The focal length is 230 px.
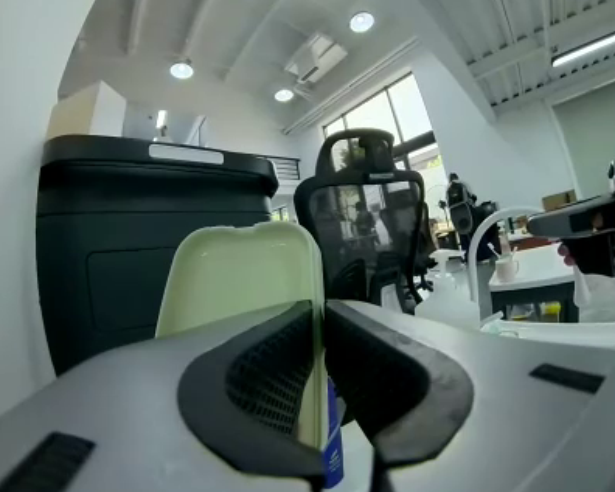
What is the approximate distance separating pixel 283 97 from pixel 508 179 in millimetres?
6163

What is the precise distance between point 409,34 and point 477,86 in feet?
10.437

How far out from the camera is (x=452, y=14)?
1279 millimetres

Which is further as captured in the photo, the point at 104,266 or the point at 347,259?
the point at 347,259

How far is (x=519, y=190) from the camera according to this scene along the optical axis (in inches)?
136.88

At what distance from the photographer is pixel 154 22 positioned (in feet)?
10.958

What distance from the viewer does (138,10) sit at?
2763 millimetres

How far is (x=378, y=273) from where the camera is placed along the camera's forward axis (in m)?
0.742

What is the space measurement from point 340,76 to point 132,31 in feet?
18.553

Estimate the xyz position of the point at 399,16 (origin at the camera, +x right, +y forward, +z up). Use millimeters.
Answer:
(716, 1160, 1710)

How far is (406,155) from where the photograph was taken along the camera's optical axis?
5.427m

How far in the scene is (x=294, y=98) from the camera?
22.778 ft

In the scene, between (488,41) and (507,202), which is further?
(507,202)

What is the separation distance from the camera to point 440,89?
13.286ft

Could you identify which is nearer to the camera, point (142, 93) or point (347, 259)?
point (347, 259)

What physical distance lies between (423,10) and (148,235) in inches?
87.14

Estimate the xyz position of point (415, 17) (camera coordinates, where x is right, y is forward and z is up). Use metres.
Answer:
(0.863, 1.172, 1.741)

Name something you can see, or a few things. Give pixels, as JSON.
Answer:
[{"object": "blue bottle", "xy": [333, 447]}]
